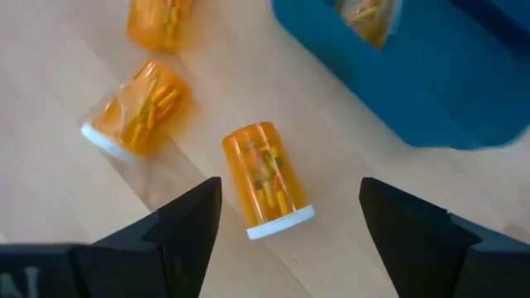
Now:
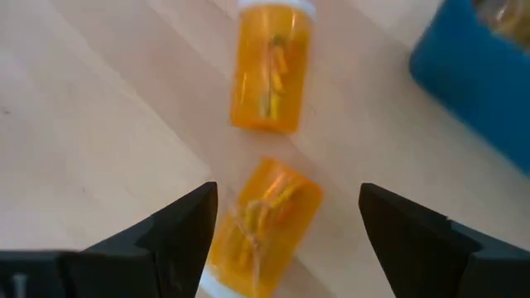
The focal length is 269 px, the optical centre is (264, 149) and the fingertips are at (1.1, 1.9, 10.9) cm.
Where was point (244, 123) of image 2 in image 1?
[136, 35]
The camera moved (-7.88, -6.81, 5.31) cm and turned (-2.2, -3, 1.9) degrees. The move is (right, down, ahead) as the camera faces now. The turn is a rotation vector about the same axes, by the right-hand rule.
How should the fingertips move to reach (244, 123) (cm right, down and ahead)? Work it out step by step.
Match in image 1: (136, 35)
Lens distortion: small
With the camera's turn undone = (136, 35) rotated by (2.2, 3, -1.9) degrees = (147, 30)
Disparity in x = 147 - 244 = -97 px
Pixels from centre = 147 - 264 = -117 px
Depth = (focal length · move right - pixels from centre · move ahead) / disparity = (269 · (-7.88) - (-117) · 5.31) / (-97) = (-2119.72 - (-621.27)) / (-97) = -1498.45 / (-97) = 15.4 cm
Right of the camera = (x - centre x) · depth / focal length = (244 - 264) · 15.4 / 269 = -1.1 cm
Down from the camera = (y - centre y) · depth / focal length = (123 - 149) · 15.4 / 269 = -1.5 cm
Offset = (right, down, depth) - fingertips = (-1.1, -1.5, 15.4) - (1.1, 1.9, 10.9) = (-2.2, -3.4, 4.5) cm
Between the fingers? no
